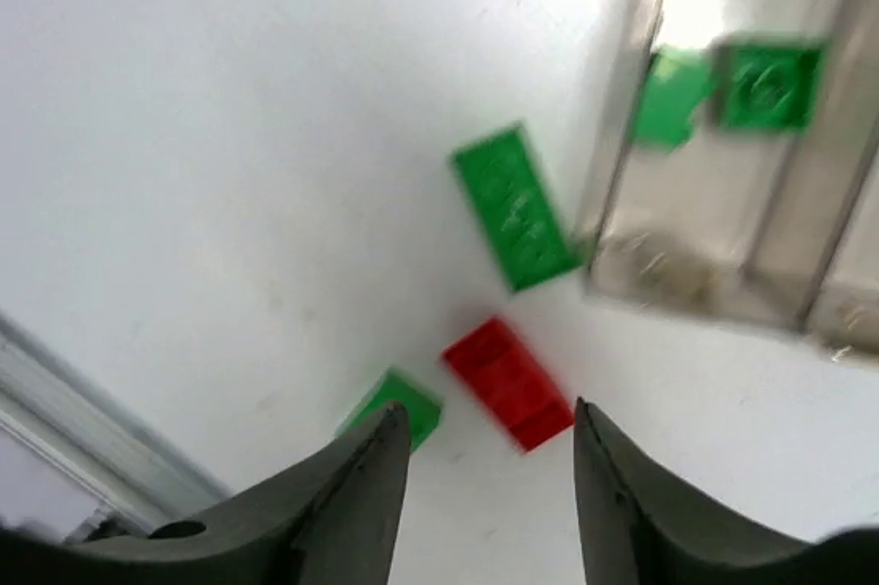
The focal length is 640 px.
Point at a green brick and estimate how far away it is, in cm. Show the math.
Pixel: (507, 195)
Opposite edges: (484, 139), (546, 281)
Size in pixels = √((546 - 484)² + (281 - 139)²) = 155 px
True size ≈ 6.2 cm
Distance = focal length × true size / size in pixels = 640 × 6.2 / 155 = 25.6 cm
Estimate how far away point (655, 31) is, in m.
0.240
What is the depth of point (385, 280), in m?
0.282
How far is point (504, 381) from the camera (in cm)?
28.1
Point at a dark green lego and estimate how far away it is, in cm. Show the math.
Pixel: (767, 78)
Opposite edges: (721, 84), (818, 87)
Size in pixels = √((818 - 721)² + (87 - 84)²) = 97 px
True size ≈ 3.4 cm
Distance = focal length × true size / size in pixels = 640 × 3.4 / 97 = 22.4 cm
